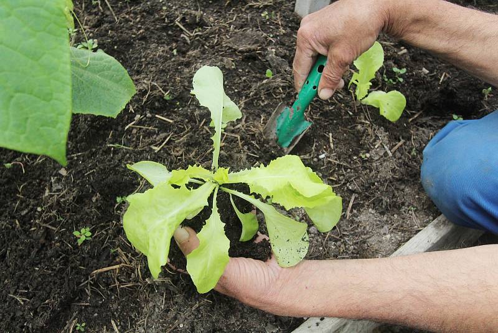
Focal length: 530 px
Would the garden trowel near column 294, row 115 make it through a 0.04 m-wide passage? No
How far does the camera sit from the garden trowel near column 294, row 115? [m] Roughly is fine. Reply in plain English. Roughly 0.81 m.
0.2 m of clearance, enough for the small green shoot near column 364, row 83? Yes
